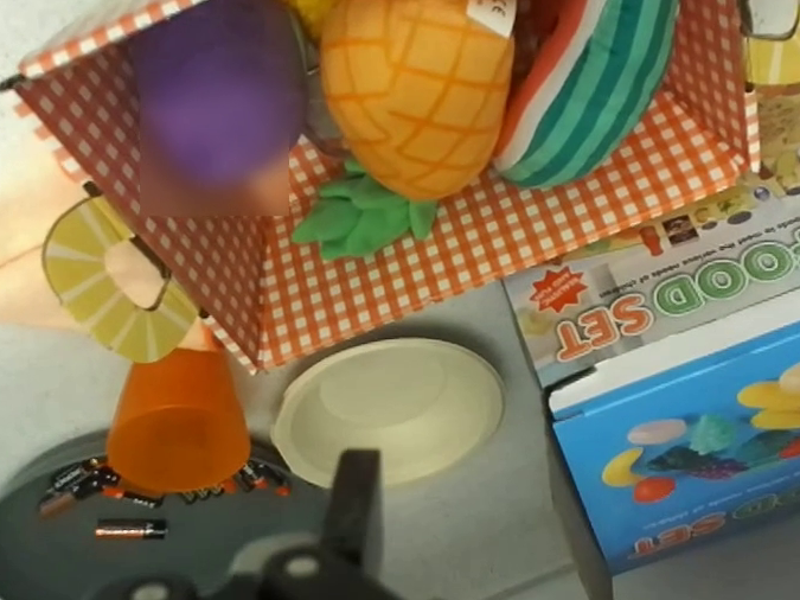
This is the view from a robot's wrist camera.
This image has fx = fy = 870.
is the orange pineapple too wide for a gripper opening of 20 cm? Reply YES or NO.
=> NO
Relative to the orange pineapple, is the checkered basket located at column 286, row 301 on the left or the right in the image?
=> left
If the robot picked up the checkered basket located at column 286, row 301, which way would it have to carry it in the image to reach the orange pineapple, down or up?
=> up
